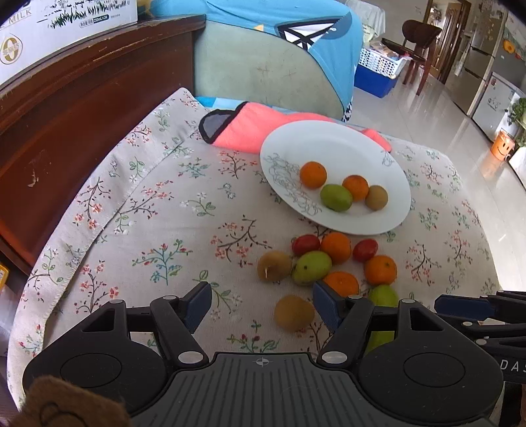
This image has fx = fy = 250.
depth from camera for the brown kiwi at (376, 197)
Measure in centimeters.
26 cm

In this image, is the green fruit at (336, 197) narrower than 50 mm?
yes

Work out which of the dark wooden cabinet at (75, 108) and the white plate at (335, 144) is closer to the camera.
the dark wooden cabinet

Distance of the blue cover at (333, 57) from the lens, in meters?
0.34 m

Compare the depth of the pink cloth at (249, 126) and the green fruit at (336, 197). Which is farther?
the pink cloth

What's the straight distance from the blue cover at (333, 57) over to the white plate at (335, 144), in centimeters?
18 cm

